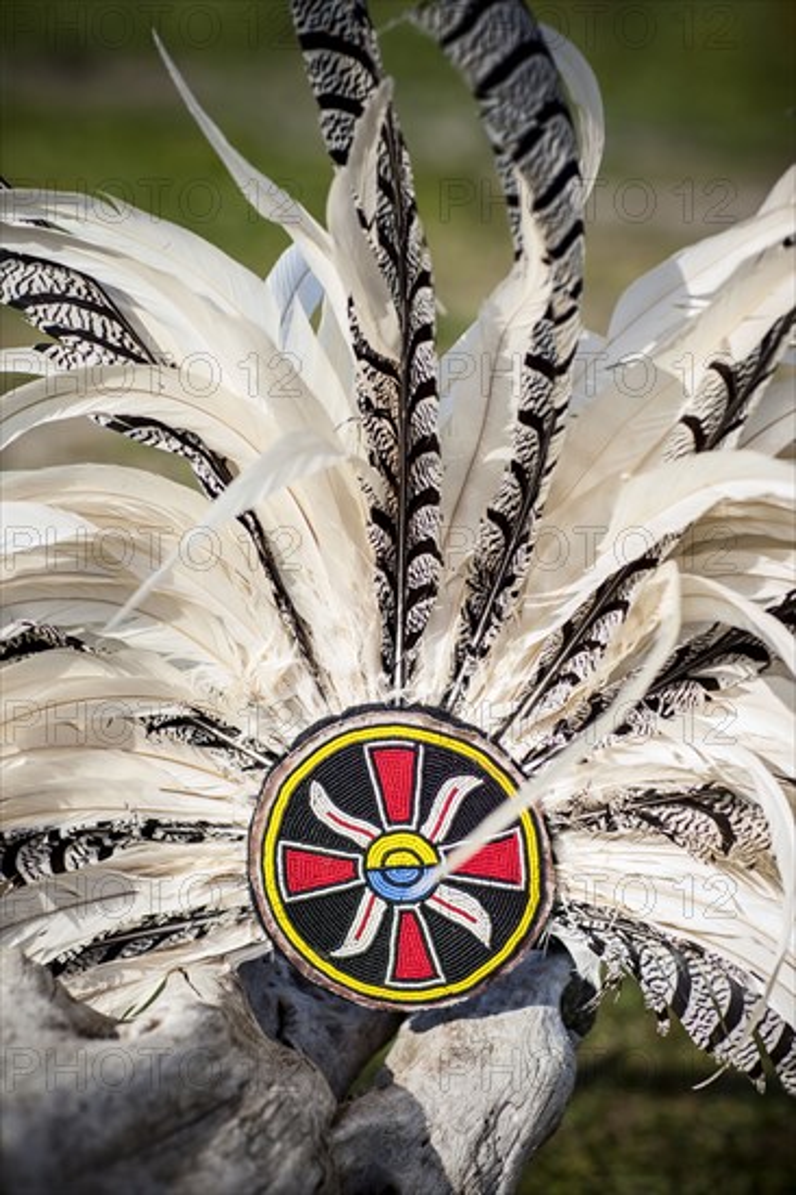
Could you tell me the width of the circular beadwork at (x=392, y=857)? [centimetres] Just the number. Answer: 9.6
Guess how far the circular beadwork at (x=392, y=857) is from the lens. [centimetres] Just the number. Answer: 78.1
